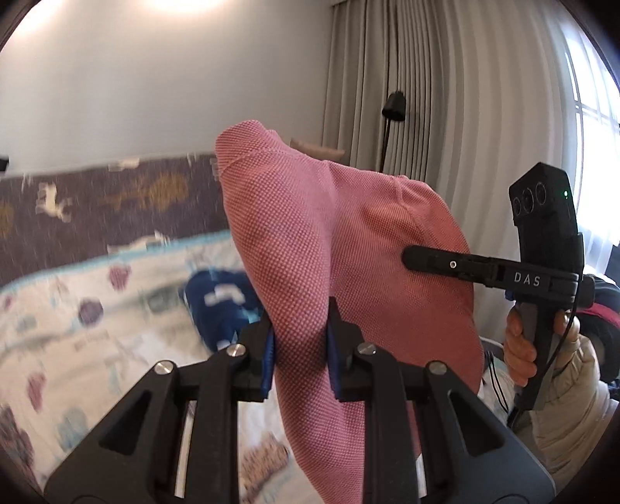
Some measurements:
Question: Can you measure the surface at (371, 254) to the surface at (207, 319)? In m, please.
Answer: About 0.395m apart.

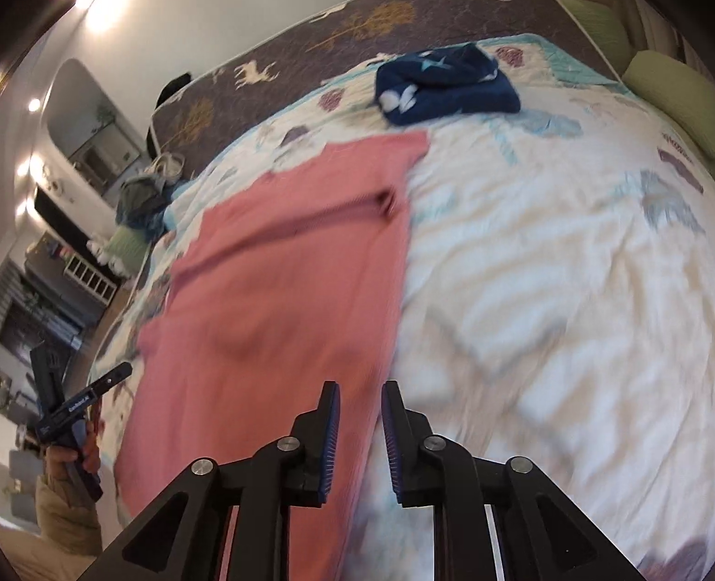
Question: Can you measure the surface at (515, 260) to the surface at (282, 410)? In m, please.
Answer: About 0.171m apart.

